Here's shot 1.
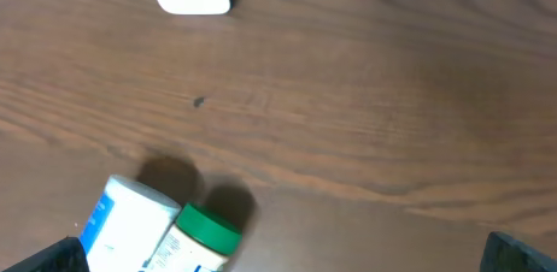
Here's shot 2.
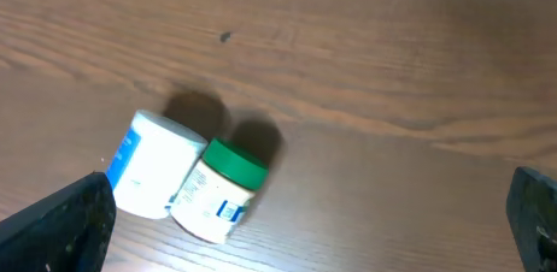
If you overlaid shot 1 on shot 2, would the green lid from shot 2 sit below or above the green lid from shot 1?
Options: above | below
above
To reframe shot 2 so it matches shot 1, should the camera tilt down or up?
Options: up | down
up
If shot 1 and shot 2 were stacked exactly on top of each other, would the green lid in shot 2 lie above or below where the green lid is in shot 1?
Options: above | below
above
